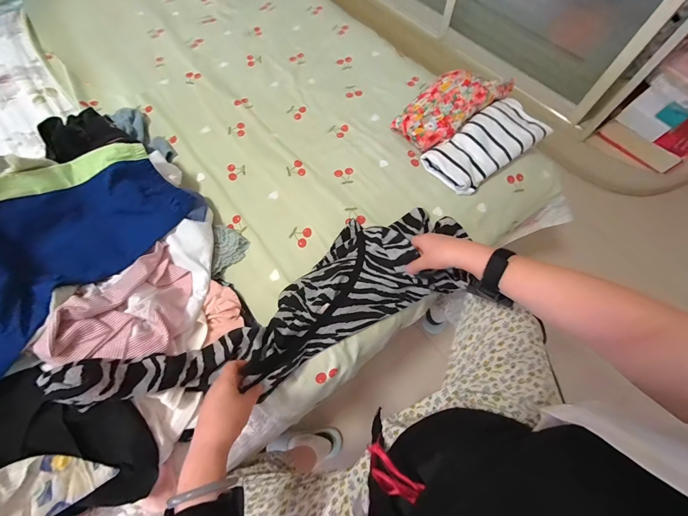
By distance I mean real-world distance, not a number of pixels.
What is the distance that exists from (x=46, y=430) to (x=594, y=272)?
160.2 cm

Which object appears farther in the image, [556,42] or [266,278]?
[556,42]

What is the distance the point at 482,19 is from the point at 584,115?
602mm

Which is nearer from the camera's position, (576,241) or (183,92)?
(183,92)

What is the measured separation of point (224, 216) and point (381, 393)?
0.863m

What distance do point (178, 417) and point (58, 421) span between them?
0.456 feet

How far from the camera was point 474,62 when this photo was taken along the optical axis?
143.4cm

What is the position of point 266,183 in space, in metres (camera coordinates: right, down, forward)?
(-0.179, -0.173, 0.686)

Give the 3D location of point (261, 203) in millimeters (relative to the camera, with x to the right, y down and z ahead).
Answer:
(-183, -121, 662)

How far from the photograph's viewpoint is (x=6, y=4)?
99.5 cm

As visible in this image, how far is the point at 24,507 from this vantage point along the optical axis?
35.3 centimetres

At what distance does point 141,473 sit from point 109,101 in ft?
2.910

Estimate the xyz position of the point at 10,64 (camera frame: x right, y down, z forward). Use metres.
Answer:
(-0.963, -0.557, 0.858)

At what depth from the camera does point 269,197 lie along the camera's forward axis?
668mm

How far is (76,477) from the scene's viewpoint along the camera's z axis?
0.387 metres

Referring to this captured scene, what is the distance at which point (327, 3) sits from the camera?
982mm

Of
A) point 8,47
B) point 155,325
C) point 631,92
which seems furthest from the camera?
point 631,92

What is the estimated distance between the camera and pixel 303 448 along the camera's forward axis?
778 millimetres

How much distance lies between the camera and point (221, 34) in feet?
2.996

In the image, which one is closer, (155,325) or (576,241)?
(155,325)

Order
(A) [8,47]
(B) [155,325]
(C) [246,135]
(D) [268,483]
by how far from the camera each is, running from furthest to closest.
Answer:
1. (A) [8,47]
2. (C) [246,135]
3. (D) [268,483]
4. (B) [155,325]

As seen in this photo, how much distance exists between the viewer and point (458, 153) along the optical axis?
0.669 m

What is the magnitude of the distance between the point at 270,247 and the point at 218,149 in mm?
311
